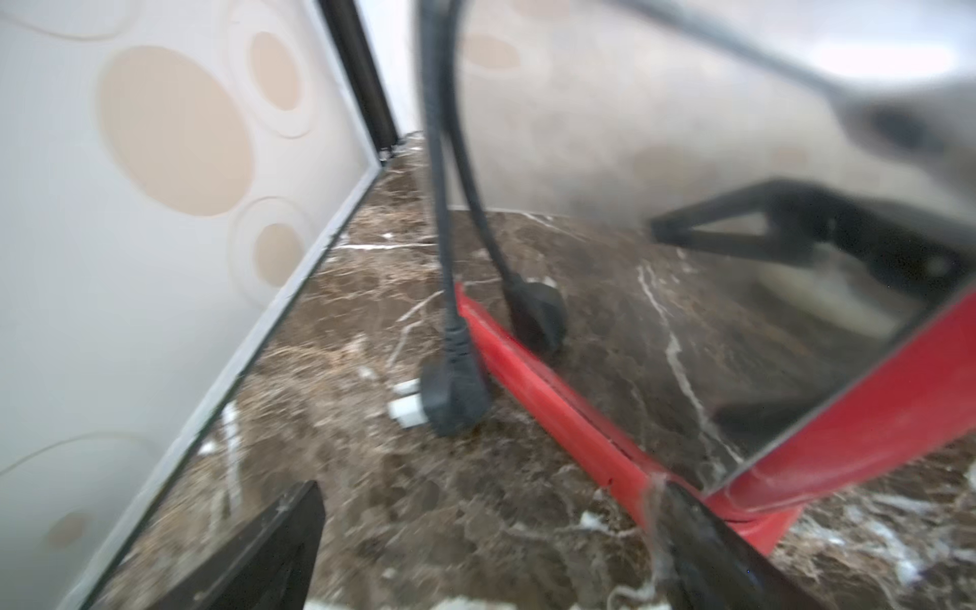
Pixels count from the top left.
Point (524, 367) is 3.9 centimeters above the counter.
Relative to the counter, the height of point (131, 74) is 13.8 centimeters.
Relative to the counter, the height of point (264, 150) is 5.8 centimeters.
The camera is 18.4 centimeters above the counter.
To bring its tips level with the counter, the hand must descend 8.0 centimeters.
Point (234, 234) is 2.9 centimeters above the counter.
